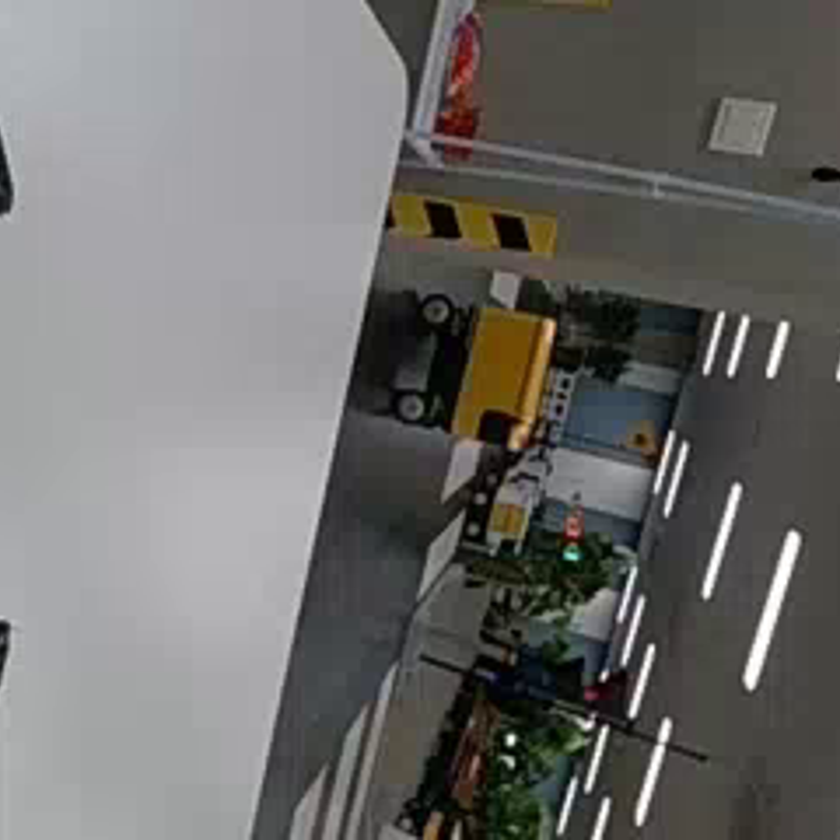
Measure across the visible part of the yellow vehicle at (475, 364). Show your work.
Physical size ~ 69.5 cm
Endpoints: (457, 435), (490, 310)
Size in the image = sqrt((490 - 457)**2 + (435 - 310)**2) = 129 px
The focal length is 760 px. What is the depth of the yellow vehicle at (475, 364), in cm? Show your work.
Depth = focal length * physical size / size in the image = 760 * 69.5 / 129 = 409.5 cm
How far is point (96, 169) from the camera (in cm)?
26.4
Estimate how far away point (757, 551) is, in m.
6.668
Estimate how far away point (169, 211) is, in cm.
31.2
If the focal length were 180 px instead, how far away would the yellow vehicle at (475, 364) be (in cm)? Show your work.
Depth = focal length * physical size / size in the image = 180 * 69.5 / 129 = 97.0 cm
